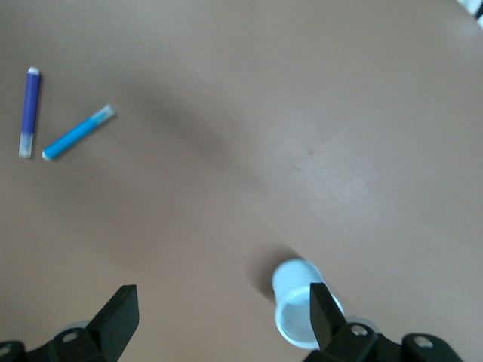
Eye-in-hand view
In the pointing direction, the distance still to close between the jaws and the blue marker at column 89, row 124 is 29 centimeters.
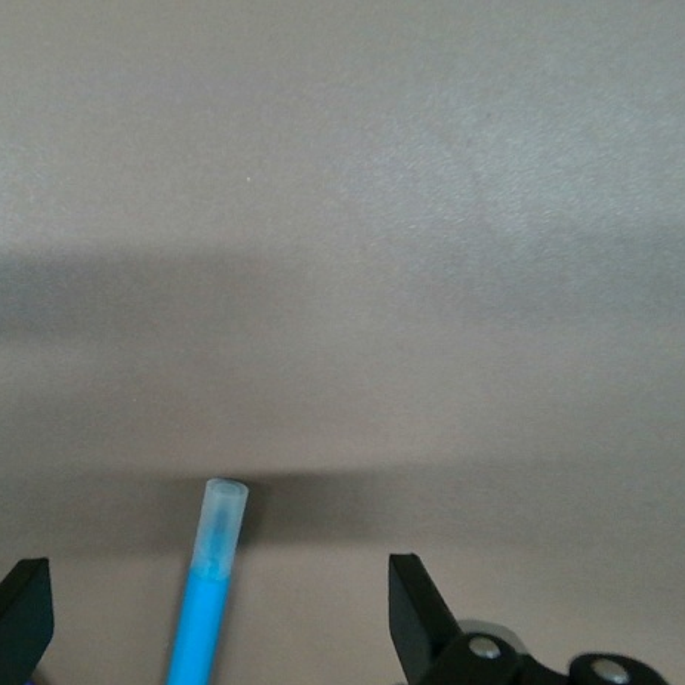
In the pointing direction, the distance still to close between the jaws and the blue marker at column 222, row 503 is 4 centimeters.
